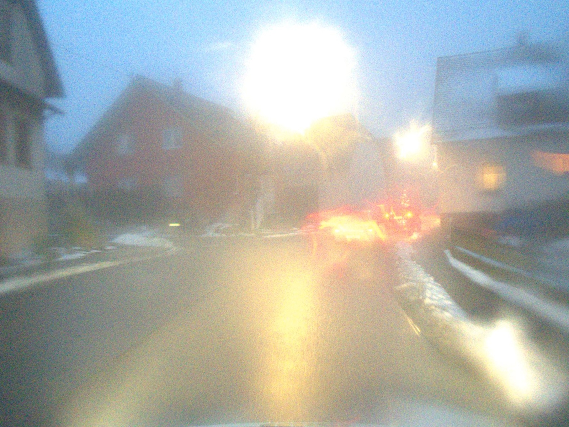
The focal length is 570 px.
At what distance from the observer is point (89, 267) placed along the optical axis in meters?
13.7

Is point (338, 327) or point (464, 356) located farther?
point (338, 327)

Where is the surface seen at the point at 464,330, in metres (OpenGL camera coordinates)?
(2.08, -1.28, -6.67)

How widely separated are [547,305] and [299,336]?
3810 millimetres

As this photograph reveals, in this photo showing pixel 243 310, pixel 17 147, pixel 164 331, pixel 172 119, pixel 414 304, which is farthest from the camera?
pixel 172 119

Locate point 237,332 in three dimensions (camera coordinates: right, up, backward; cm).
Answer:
(-59, -144, -726)

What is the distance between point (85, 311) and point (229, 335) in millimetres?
2594

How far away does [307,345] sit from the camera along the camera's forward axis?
6.67 metres

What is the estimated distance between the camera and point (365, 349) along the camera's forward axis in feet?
21.6

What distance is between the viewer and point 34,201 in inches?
688

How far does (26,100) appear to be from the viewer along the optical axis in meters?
16.3

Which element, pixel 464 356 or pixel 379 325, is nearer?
pixel 464 356

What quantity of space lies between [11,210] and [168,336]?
10996 mm

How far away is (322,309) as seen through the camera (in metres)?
9.11

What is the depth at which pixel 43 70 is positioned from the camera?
60.5 feet

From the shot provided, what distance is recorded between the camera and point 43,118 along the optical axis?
18415 millimetres

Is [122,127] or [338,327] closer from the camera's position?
[338,327]

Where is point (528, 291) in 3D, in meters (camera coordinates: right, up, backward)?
(3.99, -1.21, -9.45)

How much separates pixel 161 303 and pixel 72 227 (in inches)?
446

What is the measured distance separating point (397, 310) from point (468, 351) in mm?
3163

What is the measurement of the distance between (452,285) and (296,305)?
384cm

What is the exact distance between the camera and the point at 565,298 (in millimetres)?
7847

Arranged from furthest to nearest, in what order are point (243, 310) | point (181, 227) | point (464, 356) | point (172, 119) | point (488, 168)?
point (172, 119) → point (181, 227) → point (488, 168) → point (243, 310) → point (464, 356)
